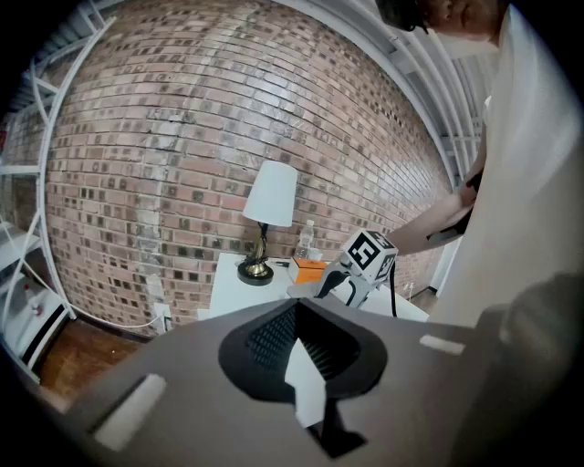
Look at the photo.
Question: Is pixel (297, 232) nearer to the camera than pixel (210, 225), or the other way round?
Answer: pixel (210, 225)

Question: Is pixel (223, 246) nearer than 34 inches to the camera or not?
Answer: Yes

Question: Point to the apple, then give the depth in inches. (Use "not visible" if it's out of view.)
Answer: not visible

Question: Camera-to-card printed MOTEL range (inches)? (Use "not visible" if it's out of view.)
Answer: not visible

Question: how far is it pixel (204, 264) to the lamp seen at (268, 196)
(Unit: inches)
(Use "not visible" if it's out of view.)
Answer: 19.1

